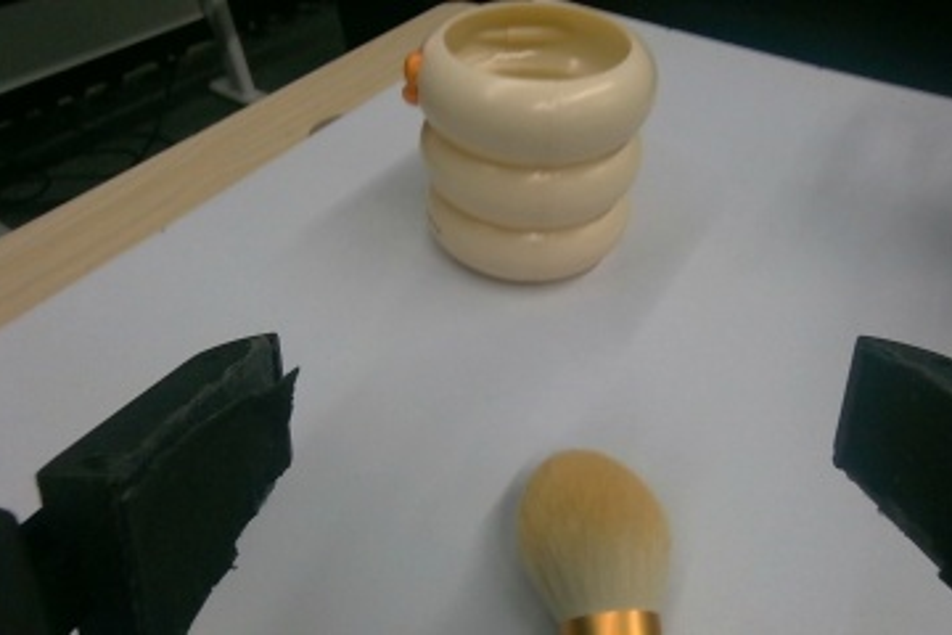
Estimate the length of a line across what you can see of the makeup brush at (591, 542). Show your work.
Actual span ~ 4.7 cm
Edge pixels: (519, 542), (670, 542)
Span in the image = 670 - 519 = 151 px
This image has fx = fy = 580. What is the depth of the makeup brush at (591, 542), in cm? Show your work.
Distance from the camera = focal length * actual span / span in the image = 580 * 4.7 / 151 = 18.1 cm
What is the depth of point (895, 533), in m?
0.20
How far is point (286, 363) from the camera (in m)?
0.25
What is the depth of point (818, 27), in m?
0.48
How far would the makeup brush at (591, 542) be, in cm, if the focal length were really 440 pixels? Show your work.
Distance from the camera = focal length * actual span / span in the image = 440 * 4.7 / 151 = 13.7 cm
